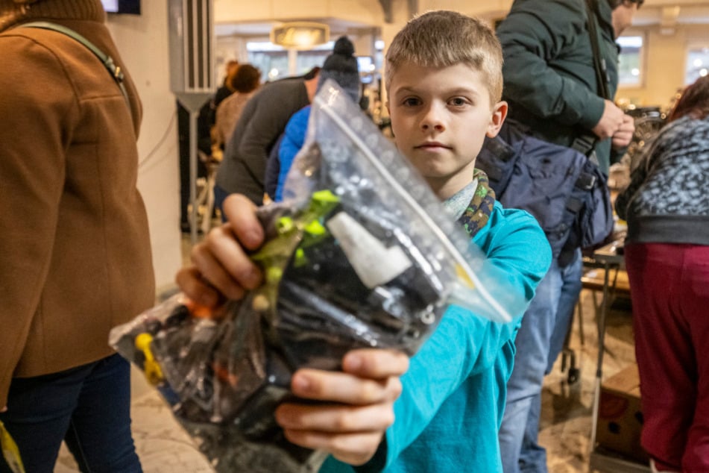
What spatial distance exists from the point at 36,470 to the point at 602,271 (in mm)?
3310

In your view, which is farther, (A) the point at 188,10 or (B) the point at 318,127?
(A) the point at 188,10

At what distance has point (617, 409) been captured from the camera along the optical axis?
242 centimetres

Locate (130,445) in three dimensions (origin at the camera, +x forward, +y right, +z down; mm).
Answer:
(1514, -500, 466)

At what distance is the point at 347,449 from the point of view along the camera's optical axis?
479 mm

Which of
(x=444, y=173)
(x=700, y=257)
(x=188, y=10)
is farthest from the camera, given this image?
(x=188, y=10)

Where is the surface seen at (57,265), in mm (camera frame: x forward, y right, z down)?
(1266, -554, 55)

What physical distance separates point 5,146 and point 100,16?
0.40 meters

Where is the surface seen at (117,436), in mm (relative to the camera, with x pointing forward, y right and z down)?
(1469, -513, 433)

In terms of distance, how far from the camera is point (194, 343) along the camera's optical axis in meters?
0.48

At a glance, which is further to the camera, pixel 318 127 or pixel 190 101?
pixel 190 101

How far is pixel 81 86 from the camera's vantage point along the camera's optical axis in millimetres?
1217

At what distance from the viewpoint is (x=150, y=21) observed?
3525 mm

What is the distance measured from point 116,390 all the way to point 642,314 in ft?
4.82

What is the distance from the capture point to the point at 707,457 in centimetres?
184

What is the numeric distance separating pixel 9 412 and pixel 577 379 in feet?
8.59

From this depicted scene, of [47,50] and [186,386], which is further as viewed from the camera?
[47,50]

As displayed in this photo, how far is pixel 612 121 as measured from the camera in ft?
6.25

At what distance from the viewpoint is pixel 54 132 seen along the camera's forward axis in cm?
116

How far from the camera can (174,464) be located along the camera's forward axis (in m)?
2.32

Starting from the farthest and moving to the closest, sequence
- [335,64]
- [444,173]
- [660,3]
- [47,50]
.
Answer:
[660,3] > [335,64] > [47,50] > [444,173]

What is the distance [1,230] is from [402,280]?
0.92 meters

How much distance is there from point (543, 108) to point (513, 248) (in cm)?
109
